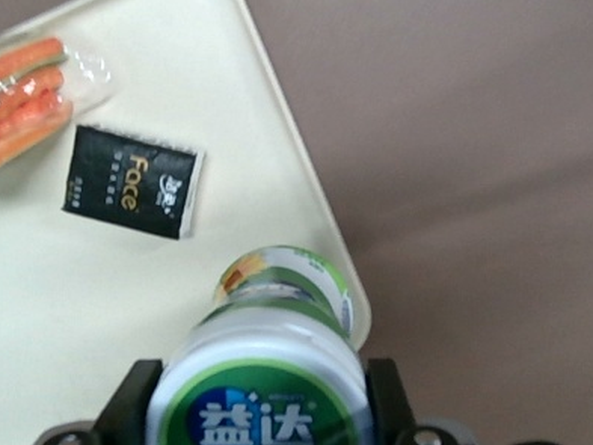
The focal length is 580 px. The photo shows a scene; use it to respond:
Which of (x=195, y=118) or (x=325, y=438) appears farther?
(x=195, y=118)

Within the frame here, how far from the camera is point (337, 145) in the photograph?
1.156 feet

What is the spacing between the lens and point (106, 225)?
374 mm

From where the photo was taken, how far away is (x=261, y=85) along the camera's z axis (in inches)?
13.55

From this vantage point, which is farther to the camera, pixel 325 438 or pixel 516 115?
pixel 516 115

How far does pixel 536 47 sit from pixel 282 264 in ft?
0.744

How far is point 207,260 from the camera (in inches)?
14.76

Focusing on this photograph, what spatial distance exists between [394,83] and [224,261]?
15.3 cm

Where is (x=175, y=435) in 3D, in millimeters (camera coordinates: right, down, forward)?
(-27, 48, 134)

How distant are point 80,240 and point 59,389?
109 millimetres

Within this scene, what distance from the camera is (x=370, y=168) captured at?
1.163 feet

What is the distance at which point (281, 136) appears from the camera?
35.1 centimetres

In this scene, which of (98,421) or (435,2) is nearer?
(98,421)

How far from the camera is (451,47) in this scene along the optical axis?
1.090ft

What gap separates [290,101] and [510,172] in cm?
14.0

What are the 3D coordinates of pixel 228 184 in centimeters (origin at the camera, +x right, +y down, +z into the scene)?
(-4.2, -2.4, 36.1)

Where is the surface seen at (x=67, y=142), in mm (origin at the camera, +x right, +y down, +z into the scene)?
(-143, -50, 361)

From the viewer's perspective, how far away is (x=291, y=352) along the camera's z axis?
129mm

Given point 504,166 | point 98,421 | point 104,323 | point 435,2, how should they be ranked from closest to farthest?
point 98,421, point 435,2, point 504,166, point 104,323

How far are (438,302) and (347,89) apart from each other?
0.146 metres

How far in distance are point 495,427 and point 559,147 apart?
190 mm

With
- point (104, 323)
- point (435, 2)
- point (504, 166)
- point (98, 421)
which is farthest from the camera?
point (104, 323)

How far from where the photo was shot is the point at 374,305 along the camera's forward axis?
37.7 cm
